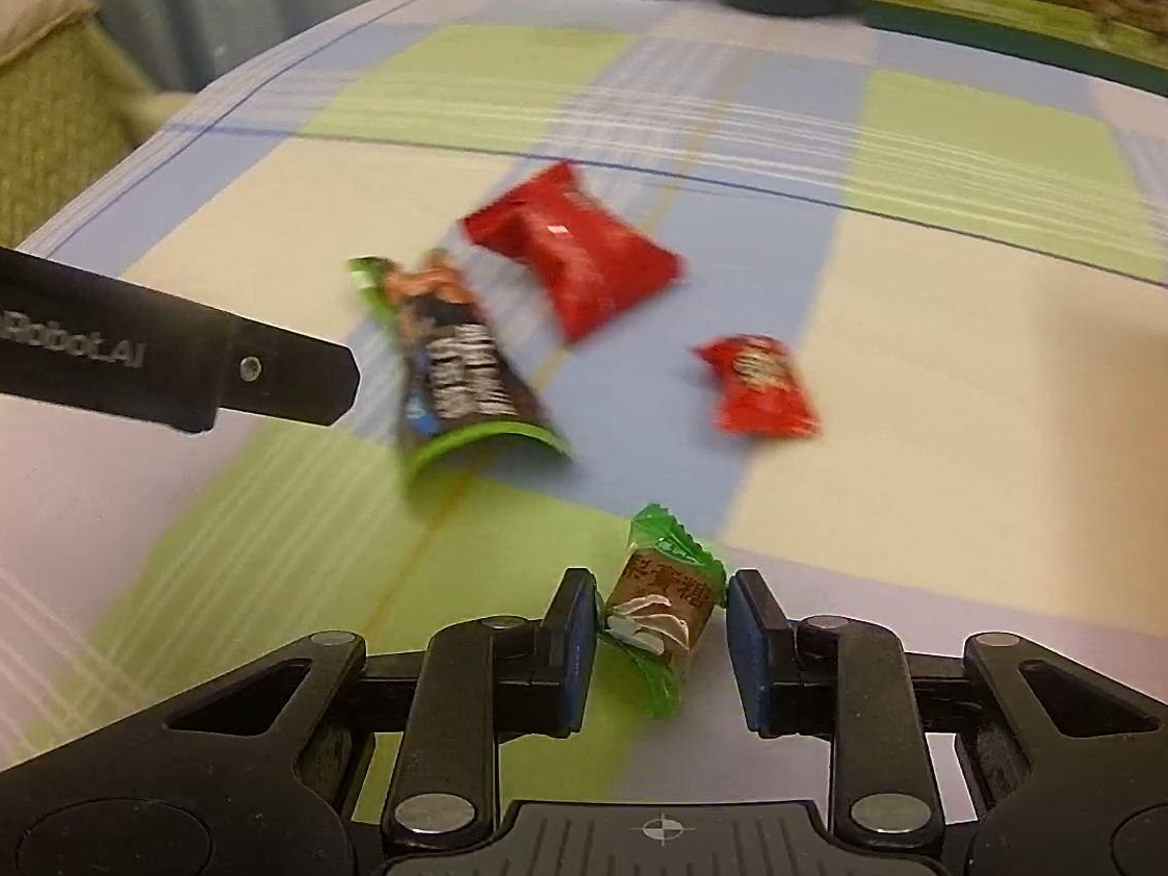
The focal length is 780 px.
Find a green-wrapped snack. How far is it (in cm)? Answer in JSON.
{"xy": [660, 604], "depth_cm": 14.1}
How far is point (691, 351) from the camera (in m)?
0.25
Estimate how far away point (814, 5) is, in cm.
48.9
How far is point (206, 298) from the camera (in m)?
0.27
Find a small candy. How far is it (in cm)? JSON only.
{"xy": [764, 398], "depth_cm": 21.4}
